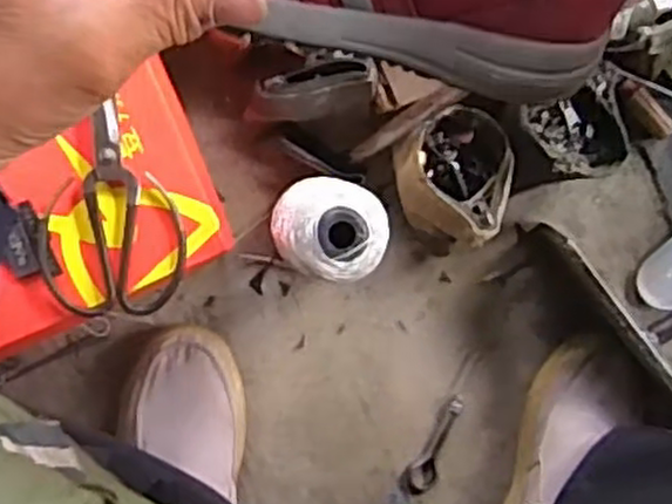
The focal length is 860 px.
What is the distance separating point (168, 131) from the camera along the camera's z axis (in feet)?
1.91

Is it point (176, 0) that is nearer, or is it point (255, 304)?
point (176, 0)

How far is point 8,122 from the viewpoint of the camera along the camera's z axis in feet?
0.91

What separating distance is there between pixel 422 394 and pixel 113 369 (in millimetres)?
253

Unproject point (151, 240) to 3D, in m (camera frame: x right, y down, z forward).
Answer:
(-0.123, -0.008, 0.579)

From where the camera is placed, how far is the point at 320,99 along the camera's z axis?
62.3 cm

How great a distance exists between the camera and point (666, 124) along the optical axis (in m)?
0.70

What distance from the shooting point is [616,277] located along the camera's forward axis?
72.8 centimetres

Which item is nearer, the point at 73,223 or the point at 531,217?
the point at 73,223

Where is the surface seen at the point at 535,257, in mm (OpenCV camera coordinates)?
(173, 5, 743)

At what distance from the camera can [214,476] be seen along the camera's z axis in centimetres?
63.6

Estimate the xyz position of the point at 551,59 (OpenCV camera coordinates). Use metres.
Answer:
(0.085, -0.076, 0.335)

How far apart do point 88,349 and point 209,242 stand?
165 millimetres

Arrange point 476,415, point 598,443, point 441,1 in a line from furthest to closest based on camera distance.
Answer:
1. point 476,415
2. point 598,443
3. point 441,1

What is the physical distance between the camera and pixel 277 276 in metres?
0.70

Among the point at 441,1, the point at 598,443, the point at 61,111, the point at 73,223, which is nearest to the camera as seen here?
the point at 61,111

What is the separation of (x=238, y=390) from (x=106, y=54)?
0.45 metres

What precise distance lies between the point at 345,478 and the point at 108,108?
13.99 inches

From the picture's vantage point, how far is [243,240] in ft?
2.27

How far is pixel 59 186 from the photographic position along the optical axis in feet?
1.86

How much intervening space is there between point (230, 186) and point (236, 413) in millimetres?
179

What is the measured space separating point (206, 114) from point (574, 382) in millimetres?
365
